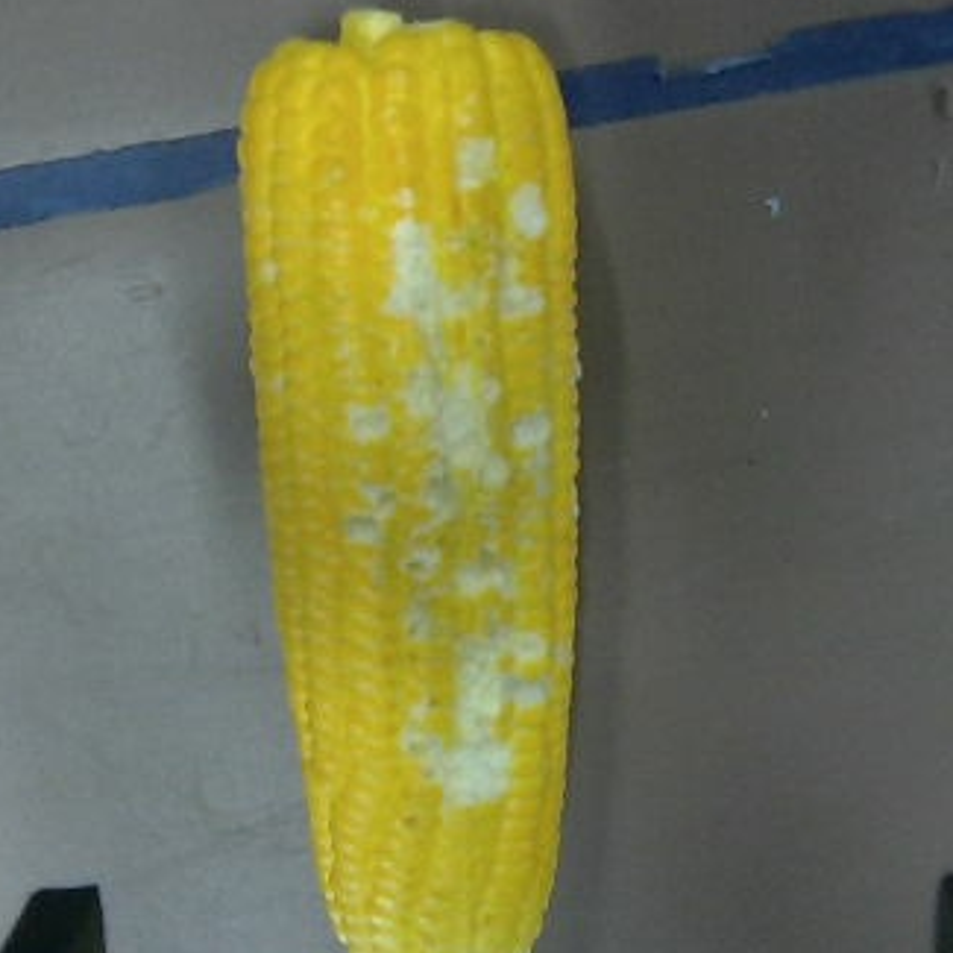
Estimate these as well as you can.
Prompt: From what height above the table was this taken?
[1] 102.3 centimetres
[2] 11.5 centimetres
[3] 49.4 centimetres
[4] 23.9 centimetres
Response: [4] 23.9 centimetres

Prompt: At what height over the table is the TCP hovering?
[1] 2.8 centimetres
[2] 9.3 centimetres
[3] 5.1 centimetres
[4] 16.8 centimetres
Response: [2] 9.3 centimetres

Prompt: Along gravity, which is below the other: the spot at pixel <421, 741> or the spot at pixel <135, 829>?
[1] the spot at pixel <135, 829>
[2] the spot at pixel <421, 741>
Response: [1] the spot at pixel <135, 829>

